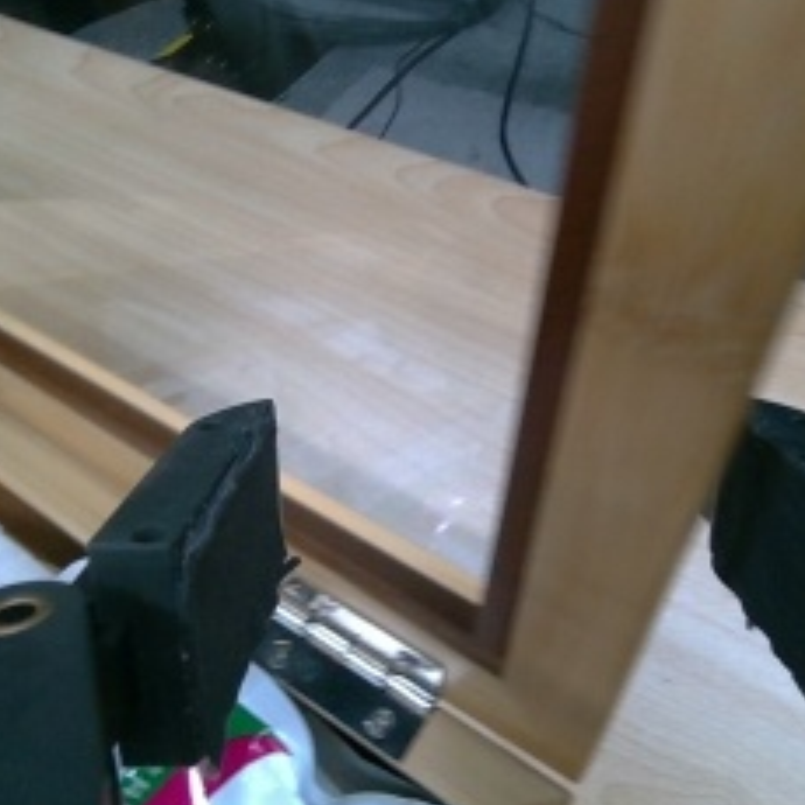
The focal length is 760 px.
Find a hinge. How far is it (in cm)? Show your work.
Pixel: (337, 659)
Edge pixels: (320, 710), (372, 623)
Size in the image = √((372 - 320)² + (710 - 623)²) = 101 px
Physical size ≈ 1.9 cm
Distance from the camera = focal length × physical size / size in the image = 760 × 1.9 / 101 = 14.3 cm
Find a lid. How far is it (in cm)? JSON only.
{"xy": [155, 243], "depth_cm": 32.2}
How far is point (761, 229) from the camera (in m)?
0.065
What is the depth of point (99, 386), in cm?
16.5
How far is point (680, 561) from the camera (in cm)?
9.2
